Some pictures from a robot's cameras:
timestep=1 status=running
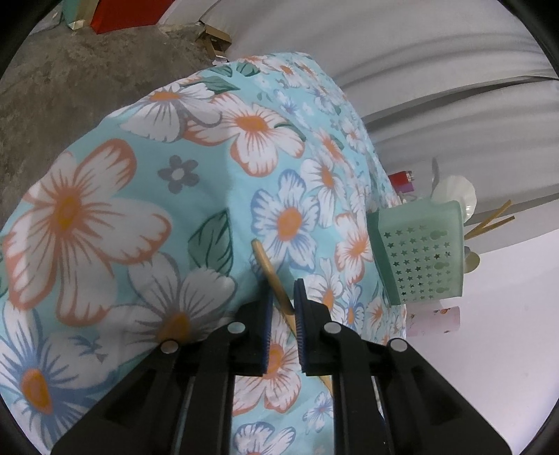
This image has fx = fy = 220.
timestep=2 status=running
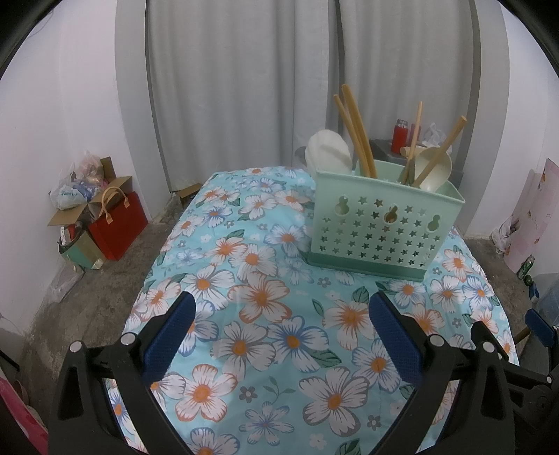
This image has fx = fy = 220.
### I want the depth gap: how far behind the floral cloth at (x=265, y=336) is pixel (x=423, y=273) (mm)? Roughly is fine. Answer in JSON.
{"answer_mm": 44}

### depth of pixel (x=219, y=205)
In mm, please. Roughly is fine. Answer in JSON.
{"answer_mm": 407}

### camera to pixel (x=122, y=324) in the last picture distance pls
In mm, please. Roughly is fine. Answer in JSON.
{"answer_mm": 680}

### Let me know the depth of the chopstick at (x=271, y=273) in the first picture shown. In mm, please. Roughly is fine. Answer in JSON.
{"answer_mm": 107}

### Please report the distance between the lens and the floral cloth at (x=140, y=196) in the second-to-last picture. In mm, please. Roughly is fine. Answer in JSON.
{"answer_mm": 70}

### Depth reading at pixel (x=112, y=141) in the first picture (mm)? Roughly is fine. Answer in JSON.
{"answer_mm": 65}

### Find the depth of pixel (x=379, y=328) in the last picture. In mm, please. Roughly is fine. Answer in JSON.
{"answer_mm": 88}

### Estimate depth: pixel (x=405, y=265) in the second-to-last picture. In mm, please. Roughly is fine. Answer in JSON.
{"answer_mm": 281}

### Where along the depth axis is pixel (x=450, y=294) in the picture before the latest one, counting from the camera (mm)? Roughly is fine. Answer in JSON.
{"answer_mm": 272}

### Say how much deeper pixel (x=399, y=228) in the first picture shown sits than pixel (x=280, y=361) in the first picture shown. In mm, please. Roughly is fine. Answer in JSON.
{"answer_mm": 150}

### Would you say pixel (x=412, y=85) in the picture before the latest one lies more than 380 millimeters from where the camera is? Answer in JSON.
{"answer": true}

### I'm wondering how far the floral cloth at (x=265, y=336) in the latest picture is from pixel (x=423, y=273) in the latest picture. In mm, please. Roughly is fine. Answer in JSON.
{"answer_mm": 236}

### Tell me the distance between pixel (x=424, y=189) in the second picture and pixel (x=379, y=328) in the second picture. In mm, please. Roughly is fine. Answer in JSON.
{"answer_mm": 214}

